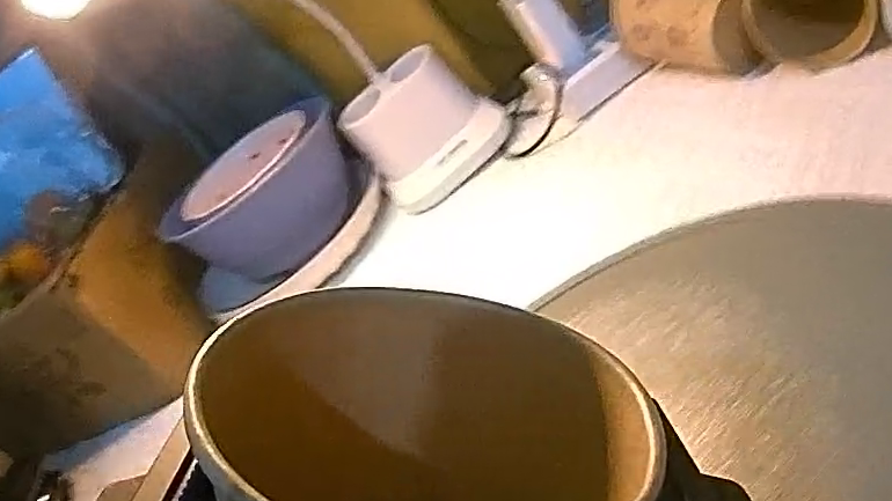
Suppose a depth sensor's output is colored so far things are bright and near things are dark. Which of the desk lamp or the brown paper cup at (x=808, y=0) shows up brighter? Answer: The desk lamp.
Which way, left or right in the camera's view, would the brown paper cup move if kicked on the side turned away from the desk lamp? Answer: Left.
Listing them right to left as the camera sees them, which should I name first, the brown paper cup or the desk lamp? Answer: The brown paper cup.
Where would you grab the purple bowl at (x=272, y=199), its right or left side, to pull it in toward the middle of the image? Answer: Right.
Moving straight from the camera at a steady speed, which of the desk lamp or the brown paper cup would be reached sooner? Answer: The brown paper cup.
